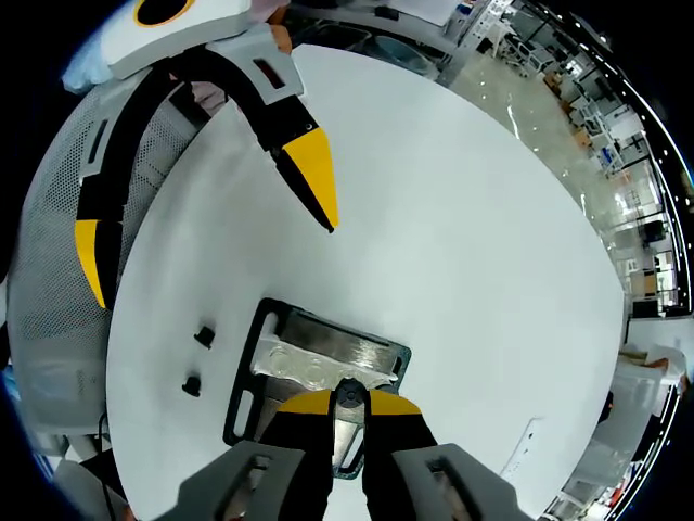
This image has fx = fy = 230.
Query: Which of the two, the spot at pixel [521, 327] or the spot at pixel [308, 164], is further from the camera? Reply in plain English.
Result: Looks like the spot at pixel [521, 327].
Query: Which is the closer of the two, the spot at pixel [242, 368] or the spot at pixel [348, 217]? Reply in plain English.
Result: The spot at pixel [242, 368] is closer.
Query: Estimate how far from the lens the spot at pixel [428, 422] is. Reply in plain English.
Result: The camera is 19.0 centimeters from the spot at pixel [428, 422].
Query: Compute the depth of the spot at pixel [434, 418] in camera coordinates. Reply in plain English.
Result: Looks like 19.2 centimeters.
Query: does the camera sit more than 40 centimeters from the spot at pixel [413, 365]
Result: no
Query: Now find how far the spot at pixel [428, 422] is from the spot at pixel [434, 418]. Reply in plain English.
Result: My estimate is 0.7 centimeters.
